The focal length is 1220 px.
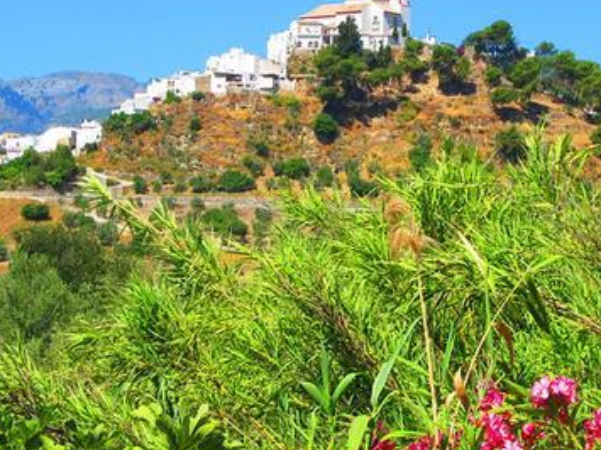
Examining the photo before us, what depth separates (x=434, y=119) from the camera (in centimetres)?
7821

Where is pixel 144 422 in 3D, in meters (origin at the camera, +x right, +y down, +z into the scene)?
(-0.35, 0.45, 2.82)

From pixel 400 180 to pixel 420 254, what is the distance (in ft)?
6.22

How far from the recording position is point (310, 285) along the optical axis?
3.56m

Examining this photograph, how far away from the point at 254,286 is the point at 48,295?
19.6m

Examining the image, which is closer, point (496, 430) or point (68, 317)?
point (496, 430)

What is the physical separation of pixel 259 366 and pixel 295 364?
0.19 m

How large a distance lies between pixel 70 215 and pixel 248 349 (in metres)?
54.7

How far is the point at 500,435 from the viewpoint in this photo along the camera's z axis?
2502 mm

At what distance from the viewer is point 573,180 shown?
4.16 meters

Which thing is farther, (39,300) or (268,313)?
(39,300)

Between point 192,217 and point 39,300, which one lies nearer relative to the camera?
point 192,217

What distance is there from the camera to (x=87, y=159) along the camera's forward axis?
77.7 m

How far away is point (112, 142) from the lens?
80620 mm

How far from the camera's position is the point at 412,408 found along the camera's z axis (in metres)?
2.86

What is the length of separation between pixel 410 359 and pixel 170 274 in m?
1.43

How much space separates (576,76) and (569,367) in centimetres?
7691

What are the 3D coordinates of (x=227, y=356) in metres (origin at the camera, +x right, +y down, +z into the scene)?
(-0.24, 0.44, 4.14)

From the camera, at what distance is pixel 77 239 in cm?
3595

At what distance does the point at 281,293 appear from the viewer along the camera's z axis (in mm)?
3737

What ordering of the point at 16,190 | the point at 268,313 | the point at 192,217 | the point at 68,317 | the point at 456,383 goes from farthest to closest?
the point at 16,190 → the point at 68,317 → the point at 192,217 → the point at 268,313 → the point at 456,383

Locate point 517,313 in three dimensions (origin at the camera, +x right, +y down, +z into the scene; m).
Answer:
(0.60, 0.25, 3.36)

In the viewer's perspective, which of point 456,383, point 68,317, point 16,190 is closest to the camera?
point 456,383
